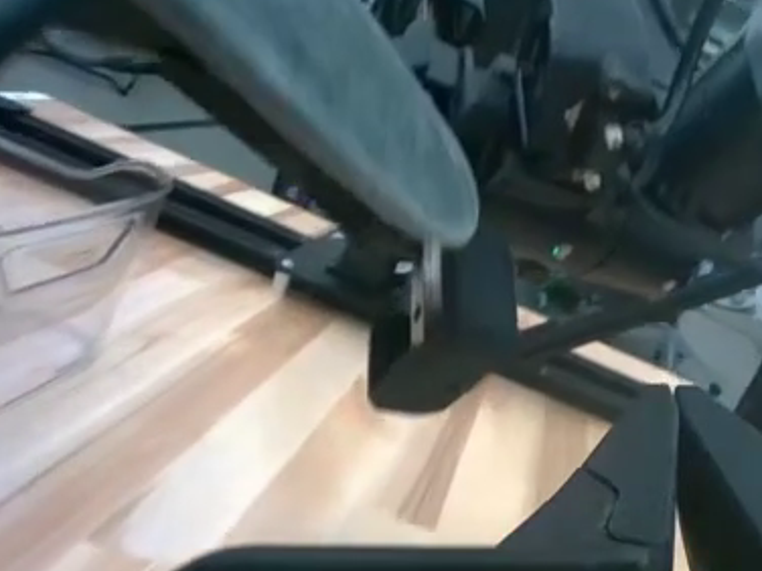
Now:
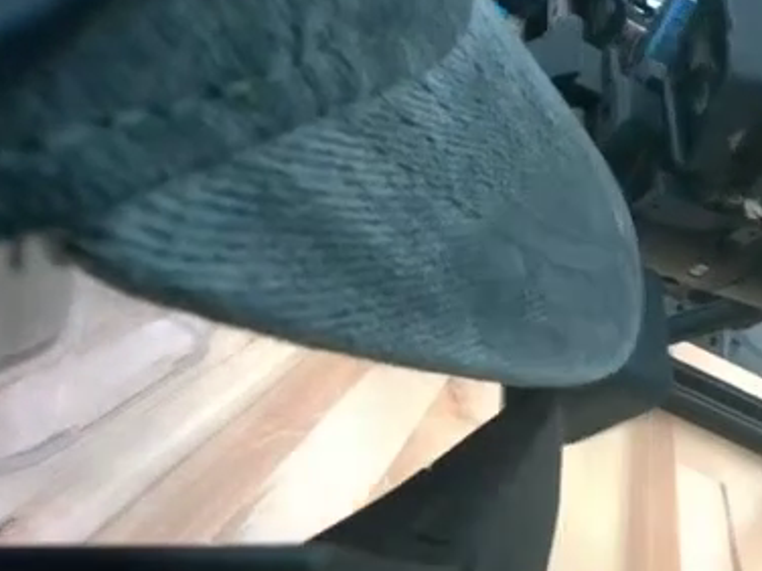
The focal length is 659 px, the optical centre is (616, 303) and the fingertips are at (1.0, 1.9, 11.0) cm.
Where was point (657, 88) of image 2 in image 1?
[509, 80]
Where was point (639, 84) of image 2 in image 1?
[493, 77]
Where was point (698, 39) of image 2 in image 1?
[536, 32]
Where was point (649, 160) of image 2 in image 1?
[499, 143]
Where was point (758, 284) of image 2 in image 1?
[624, 268]
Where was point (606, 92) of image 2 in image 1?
[460, 83]
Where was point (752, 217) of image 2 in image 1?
[591, 189]
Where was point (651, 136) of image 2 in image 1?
[499, 120]
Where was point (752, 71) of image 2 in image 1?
[574, 50]
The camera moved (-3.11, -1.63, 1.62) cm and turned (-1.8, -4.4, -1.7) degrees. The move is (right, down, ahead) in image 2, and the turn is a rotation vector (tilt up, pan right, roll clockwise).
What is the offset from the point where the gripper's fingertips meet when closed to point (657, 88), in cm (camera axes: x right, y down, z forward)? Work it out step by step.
Match in image 1: (509, 80)
Lens distortion: small
Without the rotation = (509, 80) rotated by (1.8, 4.4, 1.7) degrees = (566, 56)
Disparity in x = 566 - 657 = -91 px
Pixels from centre = 566 - 616 = -50 px
Depth = (focal length * move right - pixels from centre * move ahead) / disparity = (659 * (-3.11) - (-50) * 1.62) / (-91) = (-2049.49 - (-81)) / (-91) = -1968.49 / (-91) = 21.6 cm
Right of the camera = (x - centre x) * depth / focal length = (657 - 616) * 21.6 / 659 = 1.3 cm
Down from the camera = (y - centre y) * depth / focal length = (88 - 303) * 21.6 / 659 = -7.0 cm
From the fingertips = (right, down, depth) - fingertips = (1.3, -7.0, 21.6) - (1.0, 1.9, 11.0) = (0.3, -8.9, 10.6) cm
Between the fingers? no
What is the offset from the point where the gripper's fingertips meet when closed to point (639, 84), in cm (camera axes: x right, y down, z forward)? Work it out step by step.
Match in image 1: (493, 77)
Lens distortion: small
Without the rotation = (493, 77) rotated by (1.8, 4.4, 1.7) degrees = (551, 53)
Disparity in x = 551 - 639 = -88 px
Pixels from centre = 551 - 616 = -65 px
Depth = (focal length * move right - pixels from centre * move ahead) / disparity = (659 * (-3.11) - (-65) * 1.62) / (-88) = (-2049.49 - (-105.3)) / (-88) = -1944.19 / (-88) = 22.1 cm
Right of the camera = (x - centre x) * depth / focal length = (639 - 616) * 22.1 / 659 = 0.8 cm
Down from the camera = (y - centre y) * depth / focal length = (84 - 303) * 22.1 / 659 = -7.3 cm
From the fingertips = (right, down, depth) - fingertips = (0.8, -7.3, 22.1) - (1.0, 1.9, 11.0) = (-0.2, -9.2, 11.1) cm
Between the fingers? no
